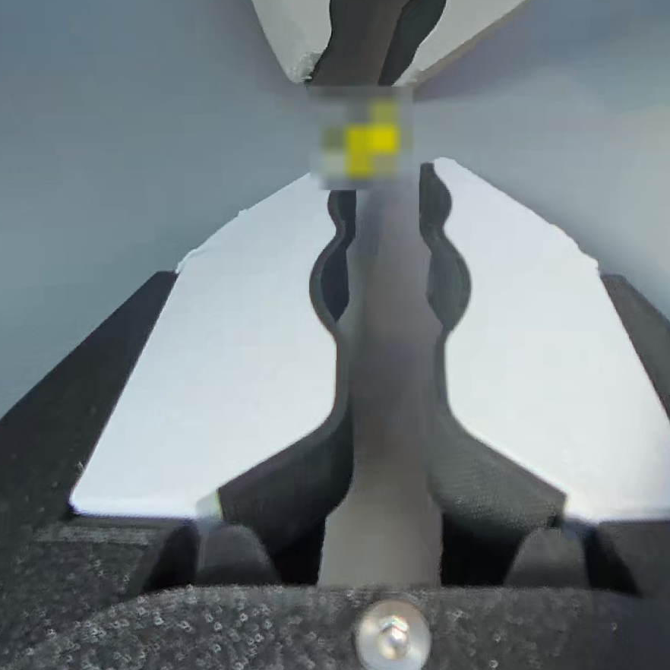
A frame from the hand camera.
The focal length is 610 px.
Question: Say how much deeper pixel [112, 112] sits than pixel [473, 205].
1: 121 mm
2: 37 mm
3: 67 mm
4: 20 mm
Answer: 2: 37 mm

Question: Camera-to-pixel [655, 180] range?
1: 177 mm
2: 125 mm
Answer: 1: 177 mm

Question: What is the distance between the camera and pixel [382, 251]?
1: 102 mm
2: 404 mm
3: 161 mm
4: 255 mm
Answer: 3: 161 mm

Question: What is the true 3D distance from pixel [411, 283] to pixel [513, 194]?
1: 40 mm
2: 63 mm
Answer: 1: 40 mm

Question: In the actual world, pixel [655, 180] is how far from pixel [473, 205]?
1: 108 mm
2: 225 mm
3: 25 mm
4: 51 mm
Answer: 1: 108 mm

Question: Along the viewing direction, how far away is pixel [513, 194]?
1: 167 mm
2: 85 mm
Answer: 1: 167 mm

